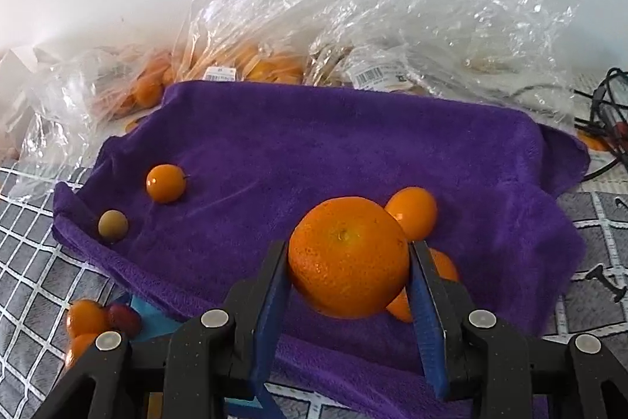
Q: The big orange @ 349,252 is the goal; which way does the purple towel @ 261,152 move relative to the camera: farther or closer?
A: closer
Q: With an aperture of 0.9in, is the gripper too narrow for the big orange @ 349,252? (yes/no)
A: yes
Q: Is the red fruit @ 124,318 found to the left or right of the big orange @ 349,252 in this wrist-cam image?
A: left
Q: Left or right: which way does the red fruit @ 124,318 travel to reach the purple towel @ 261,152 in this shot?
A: right
